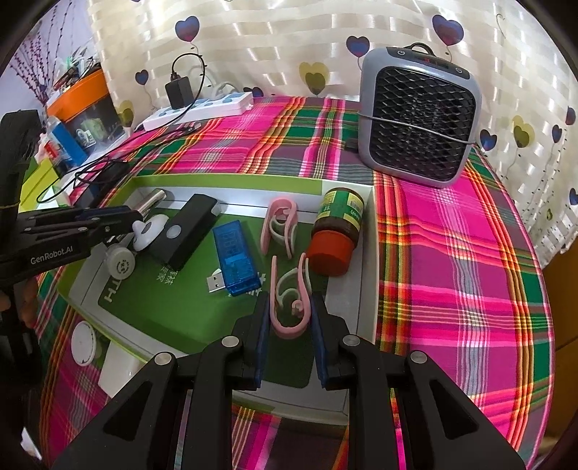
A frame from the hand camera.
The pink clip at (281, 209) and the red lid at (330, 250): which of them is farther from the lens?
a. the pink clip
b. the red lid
a. the pink clip
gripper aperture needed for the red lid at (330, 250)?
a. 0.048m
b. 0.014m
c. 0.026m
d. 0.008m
c. 0.026m
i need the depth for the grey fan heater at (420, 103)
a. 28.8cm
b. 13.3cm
b. 13.3cm
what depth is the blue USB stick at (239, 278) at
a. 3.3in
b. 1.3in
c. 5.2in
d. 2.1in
c. 5.2in
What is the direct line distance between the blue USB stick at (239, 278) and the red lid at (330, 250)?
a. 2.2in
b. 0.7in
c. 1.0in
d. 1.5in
a. 2.2in
